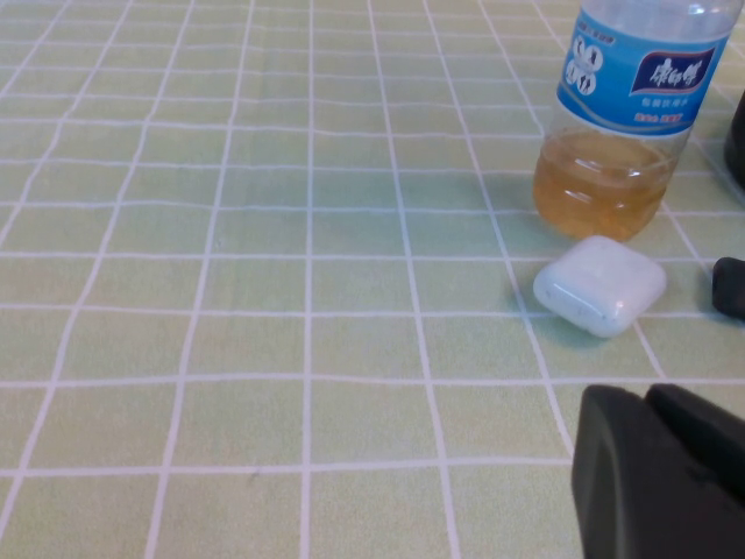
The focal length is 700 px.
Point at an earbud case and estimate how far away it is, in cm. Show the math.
Pixel: (598, 285)
Edge pixels: (557, 259), (645, 310)
Apparent size = sqrt((645 - 557)^2 + (310 - 259)^2) = 102 px
Real size: about 4.1 cm
Depth = focal length * real size / apparent size = 700 * 4.1 / 102 = 28.1 cm
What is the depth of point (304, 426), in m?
0.255
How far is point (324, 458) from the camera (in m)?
0.246
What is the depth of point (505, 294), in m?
0.315
